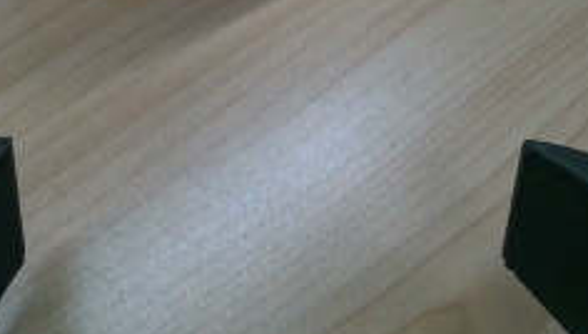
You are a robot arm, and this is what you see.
Point (75, 183) has a depth from the camera of 4.6 inches.
Straight-line distance, point (78, 115) to point (265, 327): 2.6 inches.
Point (262, 188) and point (66, 43) sit about 2.6 inches from each other.
Looking through the camera, point (262, 188) is about 4.8 inches away.
The straight-line distance between point (75, 183) and point (432, 272) is 3.1 inches.
The estimated depth of point (66, 43) from the camera is 5.3 inches.
